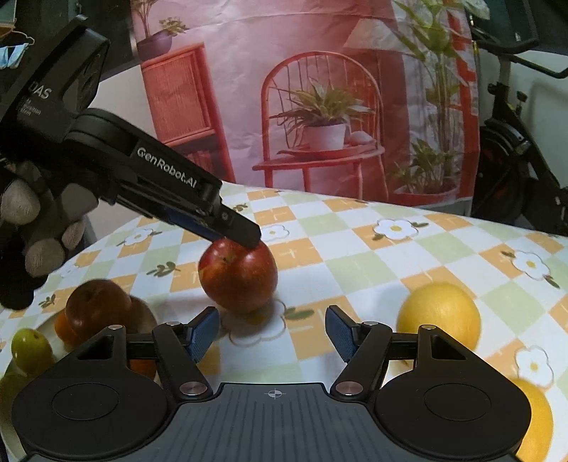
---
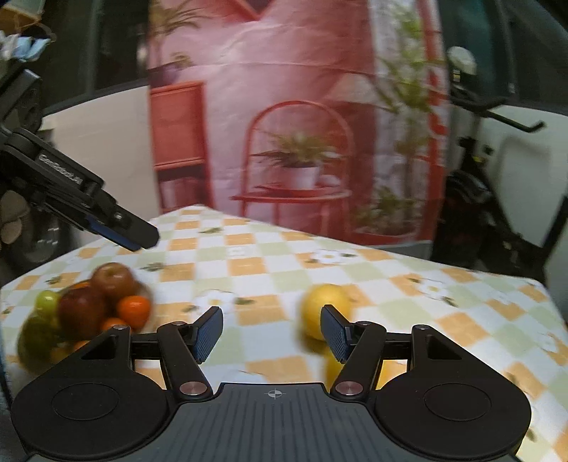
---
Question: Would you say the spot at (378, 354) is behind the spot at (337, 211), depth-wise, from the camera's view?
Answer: no

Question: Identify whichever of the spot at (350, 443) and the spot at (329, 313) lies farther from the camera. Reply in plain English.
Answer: It's the spot at (329, 313).

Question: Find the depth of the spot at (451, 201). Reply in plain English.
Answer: It's roughly 106.2 centimetres from the lens.

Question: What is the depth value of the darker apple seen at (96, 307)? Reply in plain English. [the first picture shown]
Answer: 16.8 centimetres from the camera.

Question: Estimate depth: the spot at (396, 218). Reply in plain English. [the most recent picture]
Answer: The camera is 107.9 centimetres from the spot at (396, 218).

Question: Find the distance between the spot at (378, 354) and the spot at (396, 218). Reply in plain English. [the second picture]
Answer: ~114.4 centimetres

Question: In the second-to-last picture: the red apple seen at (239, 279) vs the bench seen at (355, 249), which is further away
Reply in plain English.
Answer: It's the bench.

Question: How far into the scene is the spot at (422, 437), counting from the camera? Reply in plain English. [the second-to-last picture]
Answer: Close to 3.5 centimetres.

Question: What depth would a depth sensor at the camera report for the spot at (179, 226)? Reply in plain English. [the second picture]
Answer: The depth is 58.1 centimetres.

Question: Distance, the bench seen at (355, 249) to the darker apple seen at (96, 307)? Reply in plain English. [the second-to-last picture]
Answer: Roughly 25.4 centimetres in a straight line.

